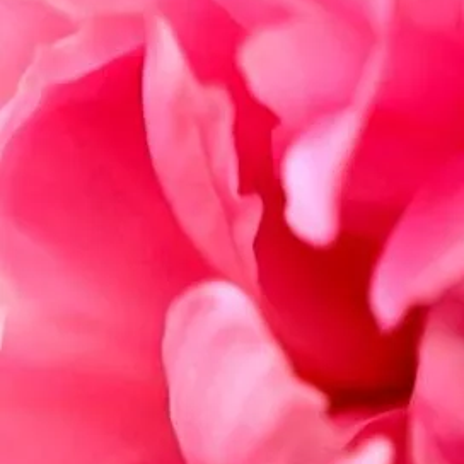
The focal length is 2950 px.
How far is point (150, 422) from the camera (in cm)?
12.3
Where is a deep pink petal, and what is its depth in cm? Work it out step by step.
Pixel: (198, 157)
Endpoints: (154, 28), (243, 284)
Apparent span = √((243 − 154)² + (284 − 28)²) = 271 px
True span ≈ 1.1 cm
Depth = focal length × true span ÷ apparent span = 2950 × 1.1 ÷ 271 = 12.0 cm
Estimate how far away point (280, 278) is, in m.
0.121
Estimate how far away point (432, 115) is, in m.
0.119
